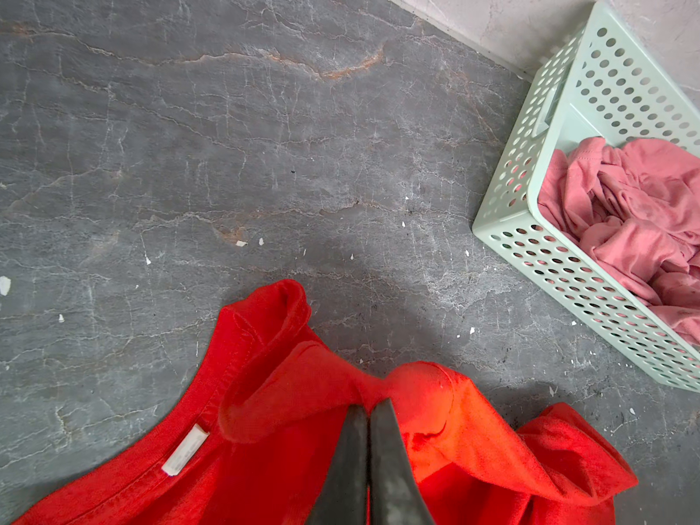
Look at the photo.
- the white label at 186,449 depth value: 7.6 inches
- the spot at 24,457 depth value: 7.2 inches
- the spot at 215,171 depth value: 9.0 inches
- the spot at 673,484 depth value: 12.7 inches
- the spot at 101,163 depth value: 8.2 inches
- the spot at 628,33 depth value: 10.7 inches
